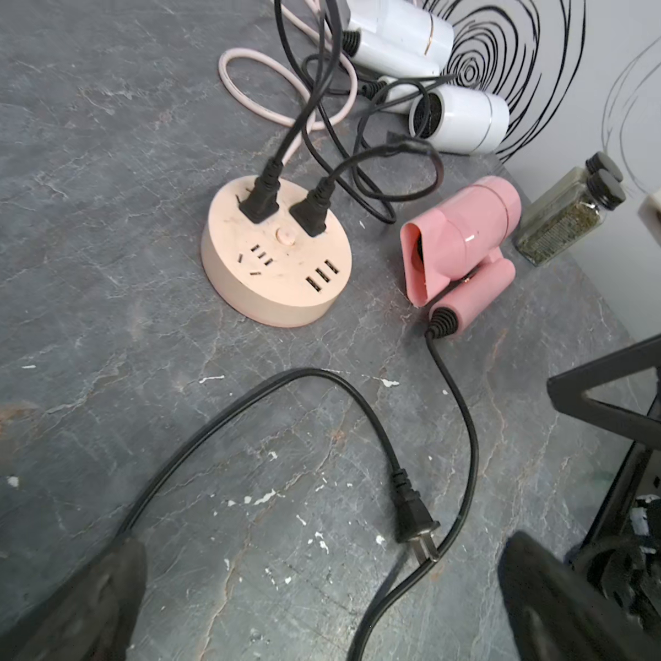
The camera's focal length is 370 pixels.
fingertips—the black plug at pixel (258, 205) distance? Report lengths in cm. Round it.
21 centimeters.

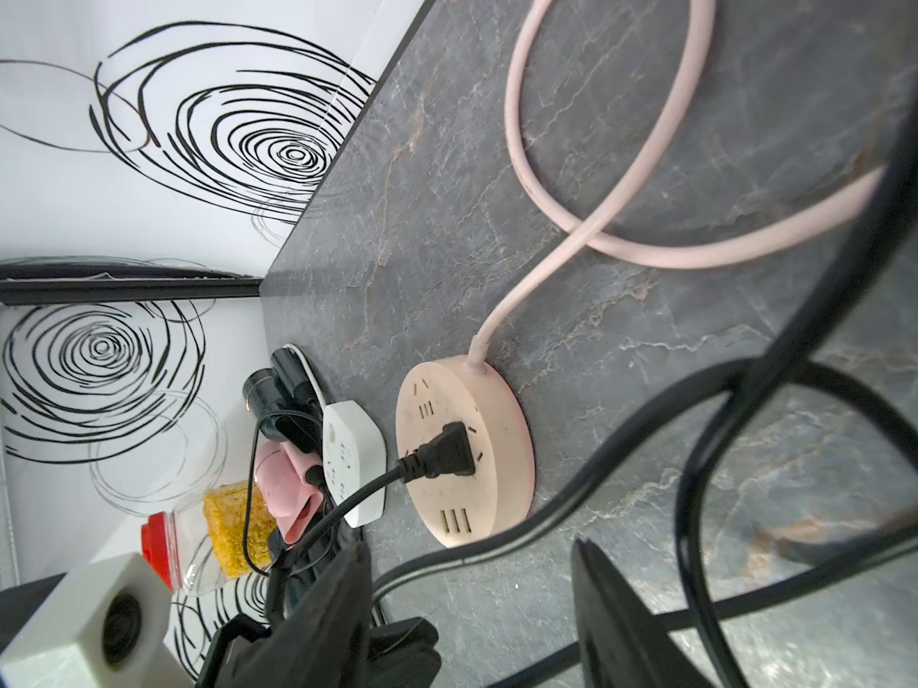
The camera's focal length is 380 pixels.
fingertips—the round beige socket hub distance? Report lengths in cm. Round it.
13 centimeters.

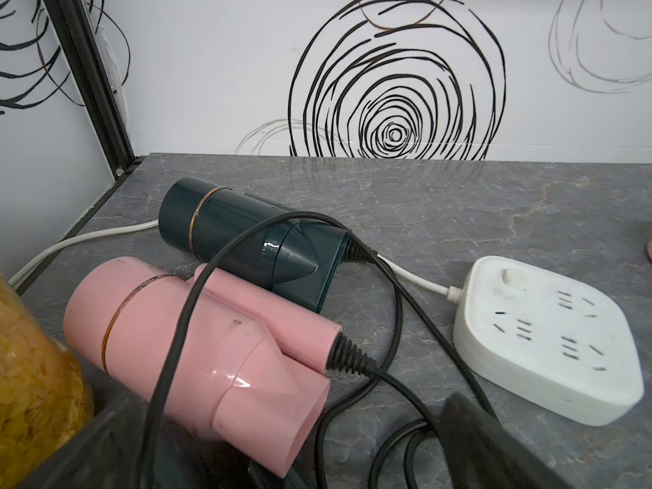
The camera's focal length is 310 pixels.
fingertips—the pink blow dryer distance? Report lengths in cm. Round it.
6 centimeters.

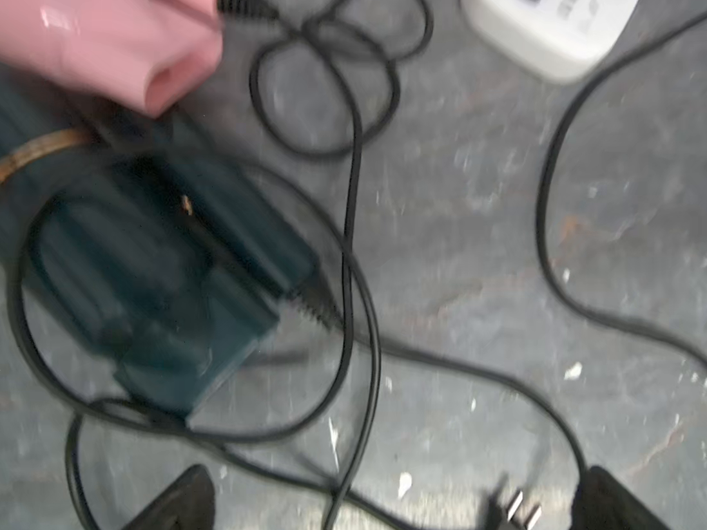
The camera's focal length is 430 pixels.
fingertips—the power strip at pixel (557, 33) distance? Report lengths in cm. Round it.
24 centimeters.

